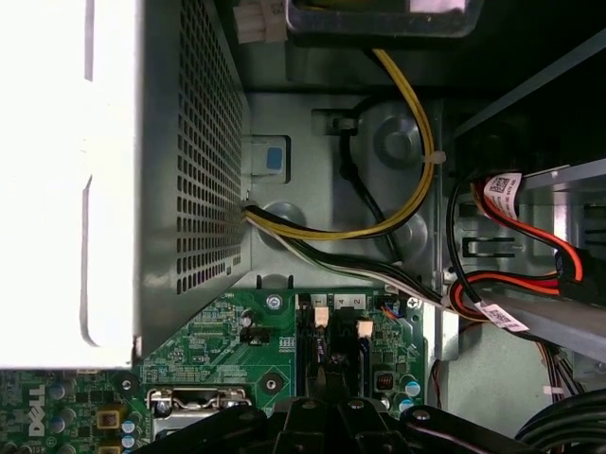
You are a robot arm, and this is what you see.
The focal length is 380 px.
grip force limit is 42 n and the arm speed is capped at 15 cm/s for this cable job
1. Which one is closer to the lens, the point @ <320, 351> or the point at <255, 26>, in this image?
the point at <255, 26>
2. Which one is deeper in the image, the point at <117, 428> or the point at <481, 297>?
the point at <117, 428>
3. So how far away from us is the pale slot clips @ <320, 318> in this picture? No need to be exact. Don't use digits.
twenty centimetres
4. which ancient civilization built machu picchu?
the inca
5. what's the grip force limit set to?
42 n
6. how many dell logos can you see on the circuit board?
one
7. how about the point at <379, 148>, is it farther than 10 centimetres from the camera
yes
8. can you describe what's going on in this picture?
it's a view down into an open desktop computer case, with a metal box with a perforated side on the left and a green circuit board along the bottom. bundles of yellow, black, white and red cables run across the bare metal in the middle and over to the right. part of a dark gripper pokes in at the bottom edge.
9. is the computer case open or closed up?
open
